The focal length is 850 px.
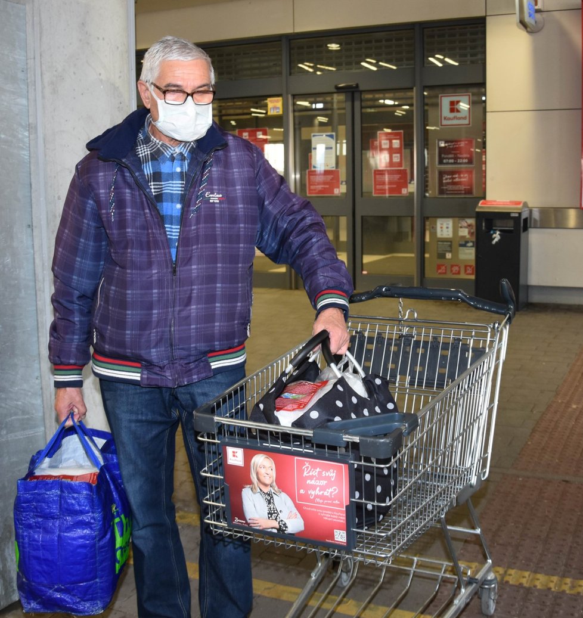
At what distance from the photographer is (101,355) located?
2896 mm

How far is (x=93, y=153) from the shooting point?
2.84m

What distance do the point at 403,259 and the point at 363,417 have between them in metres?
9.76

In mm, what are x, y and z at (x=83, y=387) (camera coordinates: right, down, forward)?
(-993, 376, 4043)

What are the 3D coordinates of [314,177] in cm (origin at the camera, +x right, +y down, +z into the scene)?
(33, -191, 1231)

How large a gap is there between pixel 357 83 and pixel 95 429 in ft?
30.7

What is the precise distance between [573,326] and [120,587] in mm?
6931

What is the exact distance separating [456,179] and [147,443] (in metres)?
9.18

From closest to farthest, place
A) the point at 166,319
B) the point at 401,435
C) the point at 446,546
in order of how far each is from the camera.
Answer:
the point at 401,435 < the point at 166,319 < the point at 446,546

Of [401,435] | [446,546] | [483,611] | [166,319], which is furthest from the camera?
[446,546]

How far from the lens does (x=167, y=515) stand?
309 centimetres

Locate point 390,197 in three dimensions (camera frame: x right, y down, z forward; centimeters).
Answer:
(139, -156, 1183)

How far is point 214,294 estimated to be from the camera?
281 centimetres

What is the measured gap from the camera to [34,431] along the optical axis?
12.2 ft

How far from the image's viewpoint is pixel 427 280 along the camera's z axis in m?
11.7

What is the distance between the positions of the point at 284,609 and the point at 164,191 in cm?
186

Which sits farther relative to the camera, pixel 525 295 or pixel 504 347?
pixel 525 295

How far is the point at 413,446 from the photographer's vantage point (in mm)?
2475

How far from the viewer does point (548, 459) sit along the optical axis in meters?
5.30

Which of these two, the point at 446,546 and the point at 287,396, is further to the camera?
the point at 446,546

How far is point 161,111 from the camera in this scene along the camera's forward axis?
2.72 metres

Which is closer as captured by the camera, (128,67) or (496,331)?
(496,331)

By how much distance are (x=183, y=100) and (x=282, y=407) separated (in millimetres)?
1044
